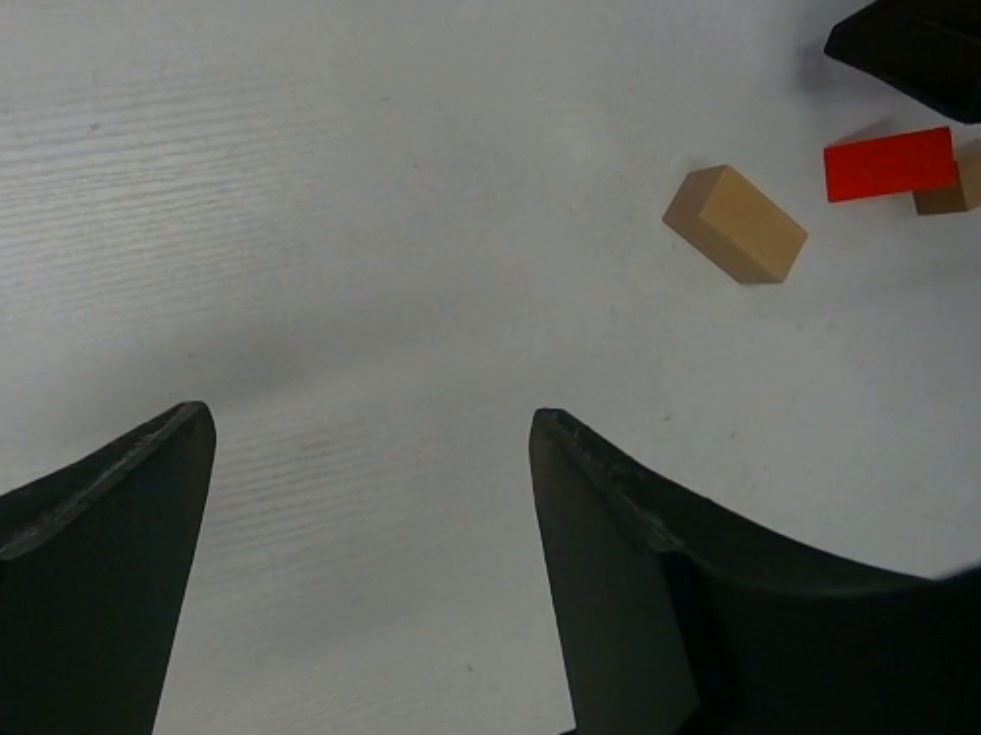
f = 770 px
Input: How wide do my fingers need to spread to hold the red block at (915, 160)?
Output: roughly 2.5 cm
Input: How wide do my fingers need to spread to hold the tan block at (718, 213)?
Output: roughly 3.2 cm
Input: Find the distance between the red block at (915, 160) and the camera.
Output: roughly 32.6 cm
